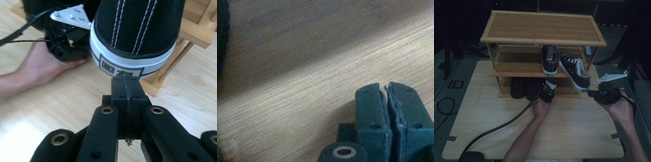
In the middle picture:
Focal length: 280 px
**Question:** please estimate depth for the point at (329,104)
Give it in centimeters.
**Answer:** 12.2cm.

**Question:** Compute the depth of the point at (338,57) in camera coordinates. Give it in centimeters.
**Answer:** 13.7cm.

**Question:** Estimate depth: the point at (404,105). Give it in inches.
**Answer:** 3.2in.

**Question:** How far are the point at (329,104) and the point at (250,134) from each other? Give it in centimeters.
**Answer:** 3.5cm.

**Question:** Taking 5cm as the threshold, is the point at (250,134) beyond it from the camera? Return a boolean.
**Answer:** True

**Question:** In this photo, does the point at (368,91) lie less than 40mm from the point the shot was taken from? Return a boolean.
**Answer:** False

